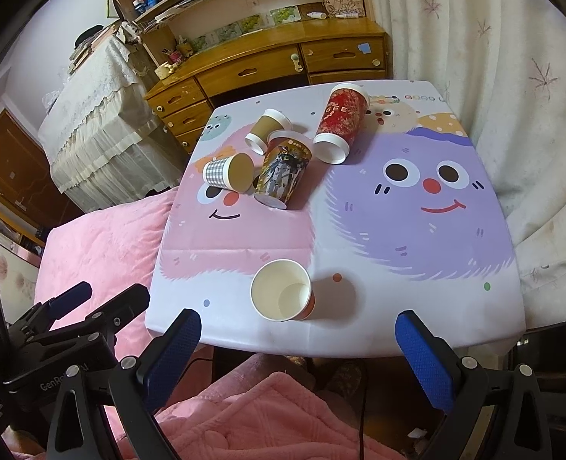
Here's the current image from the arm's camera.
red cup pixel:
(340, 120)
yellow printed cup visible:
yes
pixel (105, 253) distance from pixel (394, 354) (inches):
38.1
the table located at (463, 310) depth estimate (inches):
9.4
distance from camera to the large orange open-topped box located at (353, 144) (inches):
not in frame
